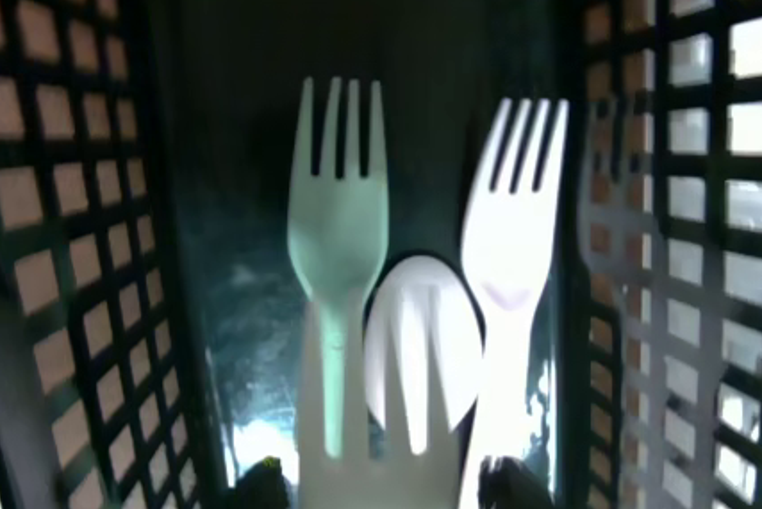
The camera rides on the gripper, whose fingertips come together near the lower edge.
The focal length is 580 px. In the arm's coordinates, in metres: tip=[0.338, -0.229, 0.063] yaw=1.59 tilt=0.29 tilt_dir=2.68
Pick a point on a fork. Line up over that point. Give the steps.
Fork: at (338, 206)
Where the gripper would land: (348, 373)
Offset right in the image ≈ -0.002 m
Offset up in the image ≈ 0.042 m
Image right, in the arm's axes = (cos(yaw), sin(yaw)) = (cos(1.59), sin(1.59)) = (-0.019, 1.000)
Image up, in the arm's axes = (-sin(yaw), cos(yaw)) = (-1.000, -0.019)
Move = offset right × image right + offset up × image up = -0.002 × (-0.019, 1.000) + 0.042 × (-1.000, -0.019) = (-0.042, -0.003) m
Target = tip + move = (0.338, -0.229) + (-0.042, -0.003) = (0.296, -0.232) m
Length of the move = √((-0.042)² + (-0.003)²) = 0.042 m
Already lined up (within 0.02 m)? 0.042 ≥ 0.02, so no
